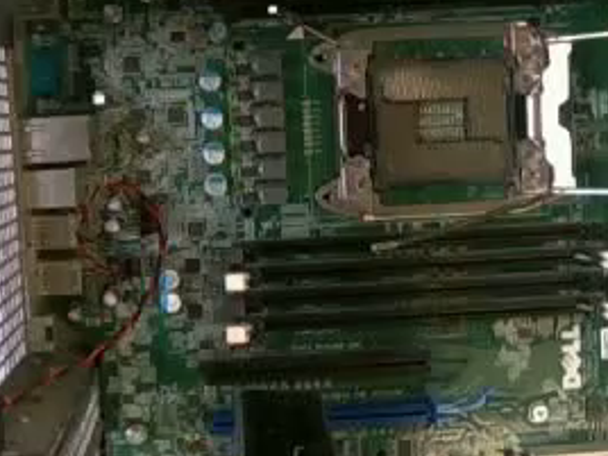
Quick sanity check: the spot at <284, 57> more than 82 centimetres out from the camera? Reply YES or NO.
Answer: NO
From the camera, how far is the spot at <119, 76> in centimetres? Tell me briefly.
Answer: Around 34.7 centimetres.
Can you tell how far the spot at <559, 96> is from the camera in centimetres? Answer in a sentence.
Answer: It's 35.6 centimetres away.
How far from the camera would you say the spot at <137, 171> is in centimetres? Answer in a sentence.
Answer: The depth is 35.1 centimetres.
Let me know the depth of the spot at <191, 132>. In centimetres, please. Answer in a sentence.
Answer: That's 35.3 centimetres.
Is the camera more than 15 centimetres away from the spot at <438, 414>? Reply YES or NO.
Answer: YES
